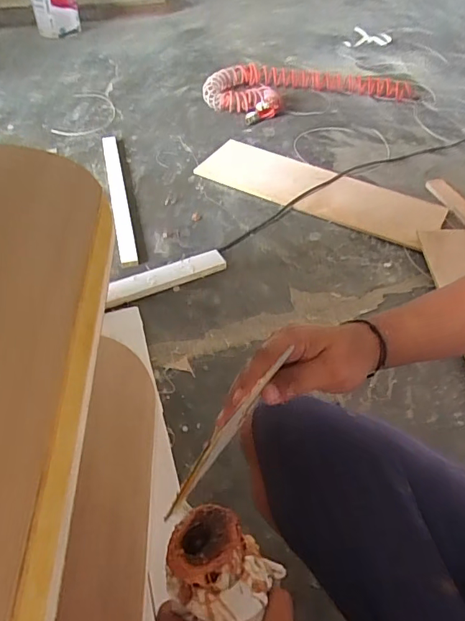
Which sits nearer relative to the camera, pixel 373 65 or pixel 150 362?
pixel 150 362

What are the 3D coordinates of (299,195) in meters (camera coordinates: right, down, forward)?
(0.185, -0.317, 1.276)

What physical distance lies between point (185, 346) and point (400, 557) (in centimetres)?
60.4

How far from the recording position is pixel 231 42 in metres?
2.177

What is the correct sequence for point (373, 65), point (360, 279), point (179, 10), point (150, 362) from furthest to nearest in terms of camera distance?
point (179, 10) → point (373, 65) → point (360, 279) → point (150, 362)

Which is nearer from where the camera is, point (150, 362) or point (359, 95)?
point (150, 362)

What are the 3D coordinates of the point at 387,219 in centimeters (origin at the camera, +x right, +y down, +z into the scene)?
(40.5, -23.6, 120.7)

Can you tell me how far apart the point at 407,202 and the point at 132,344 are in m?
0.836

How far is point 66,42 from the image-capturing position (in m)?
2.095

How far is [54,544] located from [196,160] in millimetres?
1264

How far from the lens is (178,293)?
1.033 meters

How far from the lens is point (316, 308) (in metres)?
1.025

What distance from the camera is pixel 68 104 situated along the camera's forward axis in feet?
5.280

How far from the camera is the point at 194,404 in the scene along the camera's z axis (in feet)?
2.815

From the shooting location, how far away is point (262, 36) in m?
2.308

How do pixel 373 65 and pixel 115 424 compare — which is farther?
pixel 373 65

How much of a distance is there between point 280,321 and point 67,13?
1.855m

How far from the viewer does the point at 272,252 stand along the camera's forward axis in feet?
3.736

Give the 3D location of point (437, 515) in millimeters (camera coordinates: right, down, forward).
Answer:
(187, 186, 419)

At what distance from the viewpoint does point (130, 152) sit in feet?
4.651

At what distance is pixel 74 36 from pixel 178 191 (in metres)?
1.402

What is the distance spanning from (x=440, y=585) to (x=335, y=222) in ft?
3.137

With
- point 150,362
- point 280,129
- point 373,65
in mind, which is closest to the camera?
point 150,362
